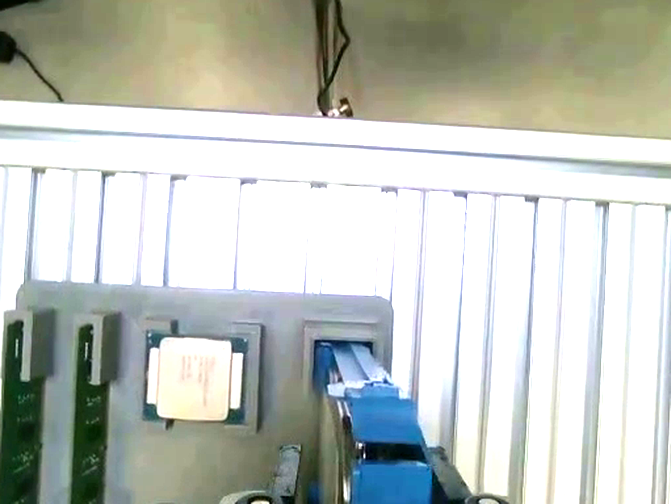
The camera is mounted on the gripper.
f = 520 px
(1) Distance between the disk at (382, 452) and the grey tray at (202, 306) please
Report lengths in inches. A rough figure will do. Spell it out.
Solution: seven inches
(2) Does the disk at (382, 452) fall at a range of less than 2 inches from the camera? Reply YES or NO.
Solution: NO
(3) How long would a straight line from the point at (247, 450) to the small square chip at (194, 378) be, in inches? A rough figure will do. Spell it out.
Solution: two inches
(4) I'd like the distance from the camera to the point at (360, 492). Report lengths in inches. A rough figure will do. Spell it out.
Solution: four inches
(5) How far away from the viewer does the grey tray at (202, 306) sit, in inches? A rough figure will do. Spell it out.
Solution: eleven inches
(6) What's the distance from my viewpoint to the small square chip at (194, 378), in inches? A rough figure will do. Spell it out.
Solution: ten inches
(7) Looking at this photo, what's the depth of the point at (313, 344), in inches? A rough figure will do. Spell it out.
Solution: ten inches
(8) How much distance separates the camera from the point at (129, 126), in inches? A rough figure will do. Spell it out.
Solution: eleven inches
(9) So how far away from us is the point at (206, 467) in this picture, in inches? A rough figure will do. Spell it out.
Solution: eleven inches
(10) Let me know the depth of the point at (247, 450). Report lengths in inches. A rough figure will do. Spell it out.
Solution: eleven inches
